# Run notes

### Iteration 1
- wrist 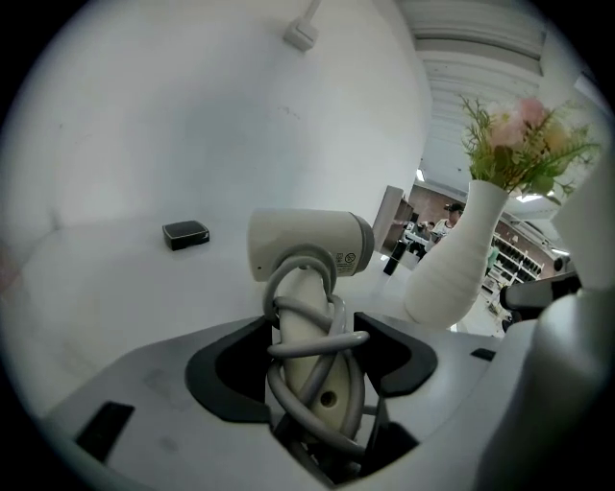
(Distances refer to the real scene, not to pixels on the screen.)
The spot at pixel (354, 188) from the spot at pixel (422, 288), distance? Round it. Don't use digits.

Sixty-six centimetres.

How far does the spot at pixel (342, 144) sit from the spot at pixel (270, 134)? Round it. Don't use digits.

Thirty-three centimetres.


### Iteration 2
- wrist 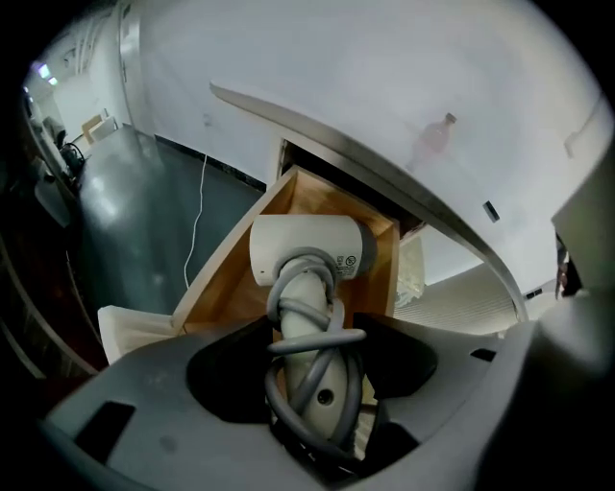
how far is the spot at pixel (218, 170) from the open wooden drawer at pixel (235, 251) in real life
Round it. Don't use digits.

One hundred twenty-four centimetres.


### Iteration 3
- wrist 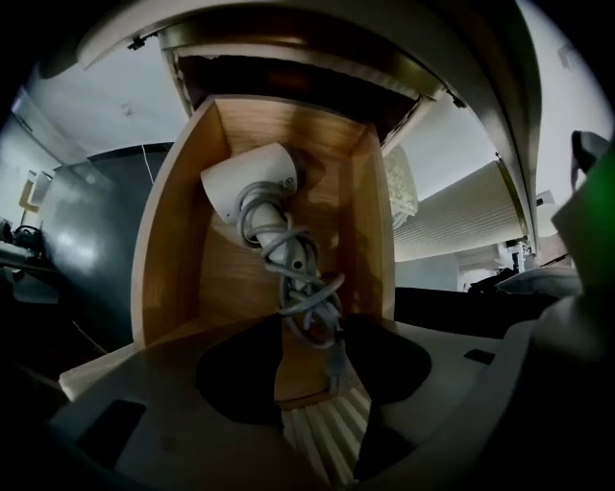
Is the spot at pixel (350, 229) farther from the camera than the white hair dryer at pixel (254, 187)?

Yes.

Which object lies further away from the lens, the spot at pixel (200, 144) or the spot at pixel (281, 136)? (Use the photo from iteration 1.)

The spot at pixel (281, 136).

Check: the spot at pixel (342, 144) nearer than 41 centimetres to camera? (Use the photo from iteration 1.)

No.

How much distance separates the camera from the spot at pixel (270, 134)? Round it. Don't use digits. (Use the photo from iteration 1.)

Thirty-three centimetres.

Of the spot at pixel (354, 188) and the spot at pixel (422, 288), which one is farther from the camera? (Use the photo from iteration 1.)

The spot at pixel (354, 188).

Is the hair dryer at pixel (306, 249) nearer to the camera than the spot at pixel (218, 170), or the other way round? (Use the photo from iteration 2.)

The hair dryer at pixel (306, 249).

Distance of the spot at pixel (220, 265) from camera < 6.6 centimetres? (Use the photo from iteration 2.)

No.

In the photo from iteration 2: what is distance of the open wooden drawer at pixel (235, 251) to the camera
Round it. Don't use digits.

Sixteen centimetres.

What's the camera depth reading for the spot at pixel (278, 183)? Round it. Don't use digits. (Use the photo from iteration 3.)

Fifteen centimetres.

